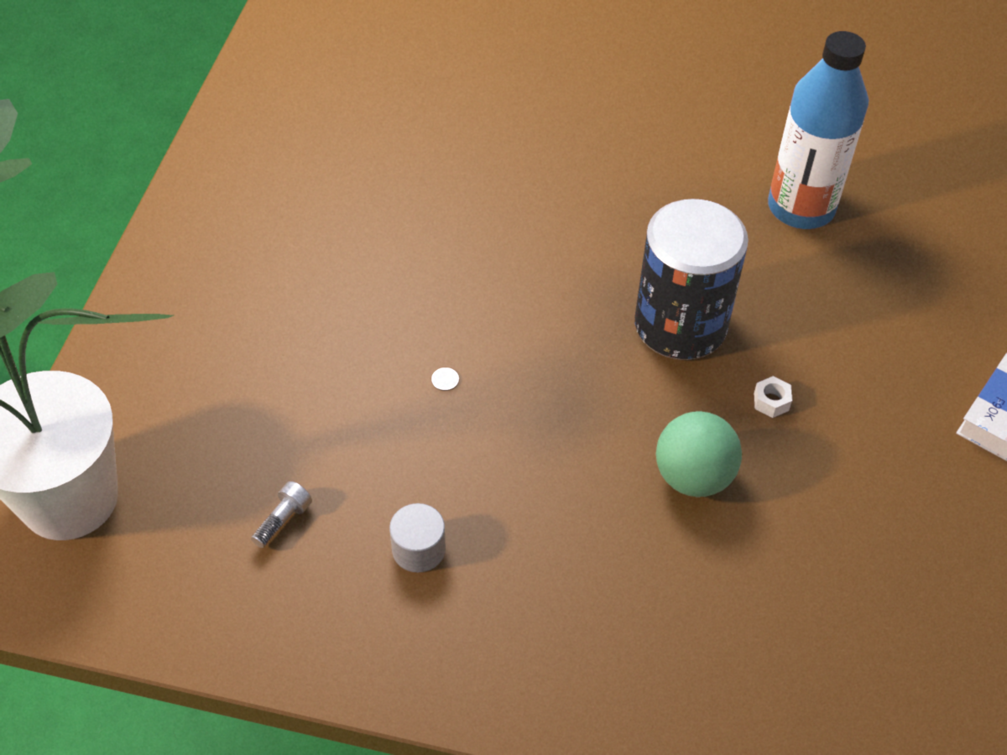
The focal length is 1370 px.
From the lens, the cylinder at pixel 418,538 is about 94 cm away.
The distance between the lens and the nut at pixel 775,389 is 105 cm.
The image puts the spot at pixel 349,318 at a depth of 109 cm.
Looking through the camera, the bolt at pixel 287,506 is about 97 cm away.
